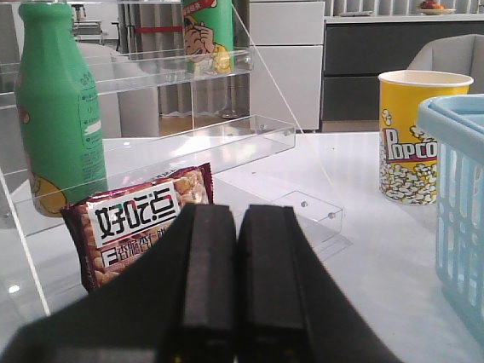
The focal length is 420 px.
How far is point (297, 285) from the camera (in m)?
0.081
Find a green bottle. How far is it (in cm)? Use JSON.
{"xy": [55, 92], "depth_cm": 34.0}
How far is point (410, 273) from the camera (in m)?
0.450
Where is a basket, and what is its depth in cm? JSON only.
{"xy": [470, 124], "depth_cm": 31.7}
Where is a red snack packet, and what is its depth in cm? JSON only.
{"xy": [116, 224], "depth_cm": 34.8}
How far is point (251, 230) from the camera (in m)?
0.100
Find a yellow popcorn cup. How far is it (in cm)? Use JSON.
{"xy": [407, 156], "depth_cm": 58.0}
